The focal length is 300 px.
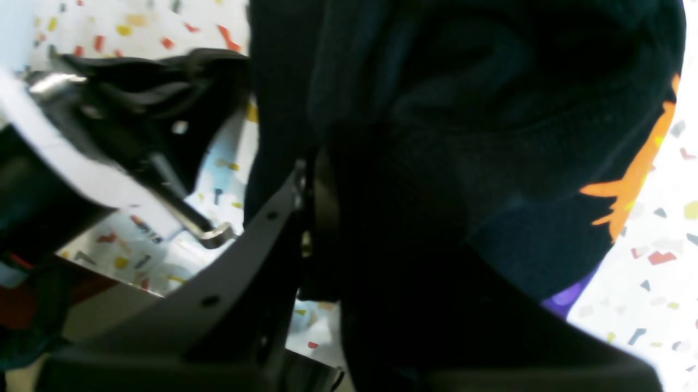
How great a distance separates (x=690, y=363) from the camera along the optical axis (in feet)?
0.606

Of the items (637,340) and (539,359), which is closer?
(539,359)

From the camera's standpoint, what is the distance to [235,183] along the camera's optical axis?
0.748 feet

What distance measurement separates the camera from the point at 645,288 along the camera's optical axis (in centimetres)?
17.9

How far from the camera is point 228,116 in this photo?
20.8 cm

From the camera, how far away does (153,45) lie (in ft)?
0.698

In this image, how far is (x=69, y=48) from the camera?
9.03 inches

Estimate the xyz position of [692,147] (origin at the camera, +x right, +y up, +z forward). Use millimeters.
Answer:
(183, 26, 155)

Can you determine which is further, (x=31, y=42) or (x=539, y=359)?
(x=31, y=42)

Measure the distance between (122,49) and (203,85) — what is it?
97 mm

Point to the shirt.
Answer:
(464, 136)

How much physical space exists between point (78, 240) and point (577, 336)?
0.374m

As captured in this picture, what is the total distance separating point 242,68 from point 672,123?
24.9 cm

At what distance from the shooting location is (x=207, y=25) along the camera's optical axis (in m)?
0.200

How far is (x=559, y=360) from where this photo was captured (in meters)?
0.046

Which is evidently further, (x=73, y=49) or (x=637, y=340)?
(x=73, y=49)

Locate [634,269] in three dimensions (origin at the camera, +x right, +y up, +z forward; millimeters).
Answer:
(172, -44, 178)
